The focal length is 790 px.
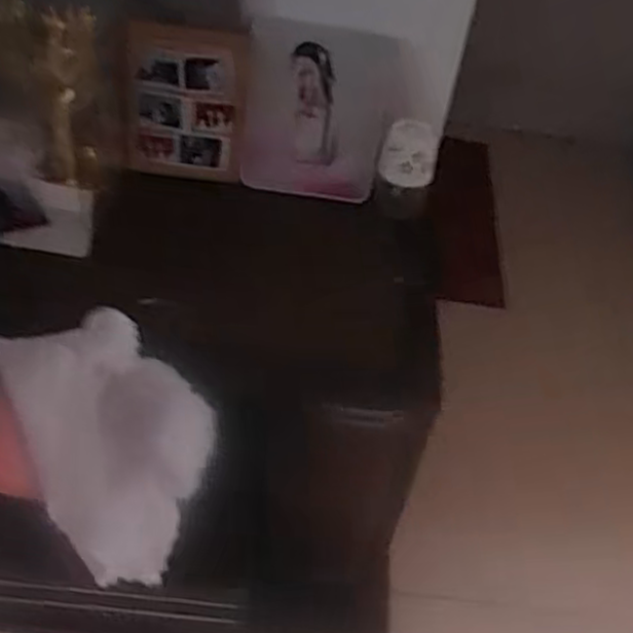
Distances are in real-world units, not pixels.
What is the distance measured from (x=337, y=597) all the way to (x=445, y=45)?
33.64 inches

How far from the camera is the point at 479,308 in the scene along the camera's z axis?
6.622ft

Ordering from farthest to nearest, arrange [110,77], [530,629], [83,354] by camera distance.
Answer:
[530,629]
[110,77]
[83,354]

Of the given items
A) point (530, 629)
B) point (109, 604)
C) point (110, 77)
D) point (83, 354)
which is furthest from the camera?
point (530, 629)

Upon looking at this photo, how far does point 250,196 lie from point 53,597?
663mm

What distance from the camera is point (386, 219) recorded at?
1.19 m

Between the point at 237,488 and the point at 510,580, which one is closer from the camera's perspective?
the point at 237,488

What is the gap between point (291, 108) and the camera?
1123 millimetres

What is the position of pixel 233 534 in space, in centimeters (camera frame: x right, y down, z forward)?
(-13.1, 34.6, 124.6)

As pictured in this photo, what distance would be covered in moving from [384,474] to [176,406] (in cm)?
65.3

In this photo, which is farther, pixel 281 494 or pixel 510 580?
pixel 510 580

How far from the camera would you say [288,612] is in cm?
121.4

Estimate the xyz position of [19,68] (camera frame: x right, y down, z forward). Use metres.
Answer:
(-0.359, -0.299, 0.963)

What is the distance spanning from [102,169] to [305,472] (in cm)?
54.0

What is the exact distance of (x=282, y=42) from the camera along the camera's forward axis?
3.633 ft

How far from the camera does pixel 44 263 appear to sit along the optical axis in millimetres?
1032

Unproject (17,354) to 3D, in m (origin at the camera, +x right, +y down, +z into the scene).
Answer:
(-0.185, 0.023, 0.490)

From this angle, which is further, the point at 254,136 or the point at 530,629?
the point at 530,629

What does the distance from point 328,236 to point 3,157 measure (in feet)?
1.52

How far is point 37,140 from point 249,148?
0.30 m

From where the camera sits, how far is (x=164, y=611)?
45.99 inches

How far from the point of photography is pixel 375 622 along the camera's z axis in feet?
3.92

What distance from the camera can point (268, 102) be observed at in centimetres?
112.7
